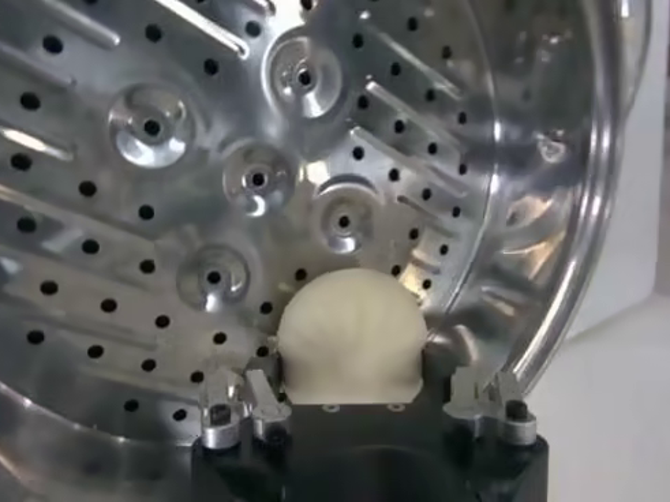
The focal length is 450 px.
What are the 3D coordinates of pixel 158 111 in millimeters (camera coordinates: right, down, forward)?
(-74, -59, 189)

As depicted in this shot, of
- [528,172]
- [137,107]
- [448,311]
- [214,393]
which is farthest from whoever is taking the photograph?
[448,311]

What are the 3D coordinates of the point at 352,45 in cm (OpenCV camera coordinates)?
(0.8, -9.7, 21.5)

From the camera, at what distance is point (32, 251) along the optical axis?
0.186m

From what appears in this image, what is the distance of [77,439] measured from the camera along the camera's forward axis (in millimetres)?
203

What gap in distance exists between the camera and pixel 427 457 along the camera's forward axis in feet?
0.453

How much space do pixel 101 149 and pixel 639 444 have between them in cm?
52.2

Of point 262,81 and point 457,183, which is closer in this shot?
point 262,81

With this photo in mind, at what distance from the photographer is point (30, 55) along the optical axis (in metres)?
0.167

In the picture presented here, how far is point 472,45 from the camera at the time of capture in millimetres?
238

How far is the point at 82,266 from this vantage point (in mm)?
195

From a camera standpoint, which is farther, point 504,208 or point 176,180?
point 504,208

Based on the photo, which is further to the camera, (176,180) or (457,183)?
(457,183)

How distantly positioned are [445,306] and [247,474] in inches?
6.79

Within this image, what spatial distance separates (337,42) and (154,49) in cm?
8.2

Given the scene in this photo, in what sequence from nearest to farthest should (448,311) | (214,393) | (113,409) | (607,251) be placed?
(214,393) < (113,409) < (448,311) < (607,251)

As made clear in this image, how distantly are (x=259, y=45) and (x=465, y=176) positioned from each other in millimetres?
131

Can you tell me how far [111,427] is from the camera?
0.216 meters

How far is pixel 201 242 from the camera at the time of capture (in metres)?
0.212

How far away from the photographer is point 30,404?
0.199 metres

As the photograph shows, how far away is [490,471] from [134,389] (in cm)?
16.8

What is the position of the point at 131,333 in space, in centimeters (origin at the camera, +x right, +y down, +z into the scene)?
(-9.7, 3.9, 21.1)

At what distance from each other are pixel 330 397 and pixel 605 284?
0.495 metres
